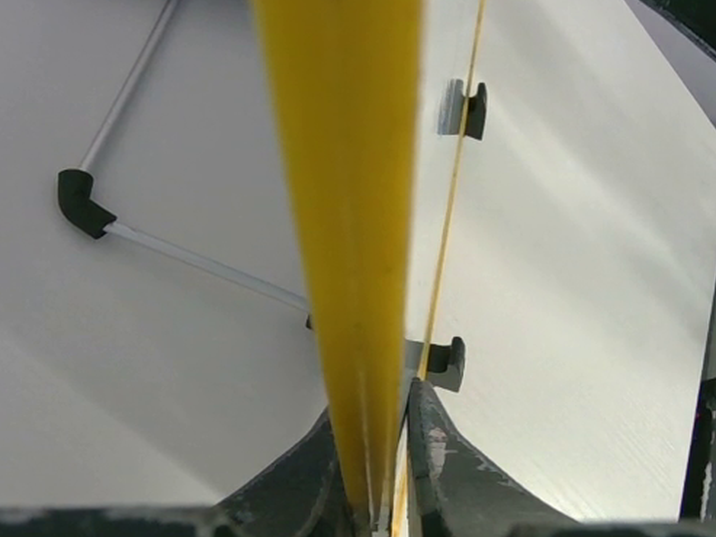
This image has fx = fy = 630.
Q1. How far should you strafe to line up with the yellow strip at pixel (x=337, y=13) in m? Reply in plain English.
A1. Around 0.002 m to the left.

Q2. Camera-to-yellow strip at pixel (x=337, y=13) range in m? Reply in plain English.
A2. Estimated at 0.040 m.

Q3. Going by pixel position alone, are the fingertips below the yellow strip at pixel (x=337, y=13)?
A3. Yes.

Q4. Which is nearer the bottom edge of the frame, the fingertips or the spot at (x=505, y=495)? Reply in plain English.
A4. The spot at (x=505, y=495) is closer to the bottom edge than the fingertips.

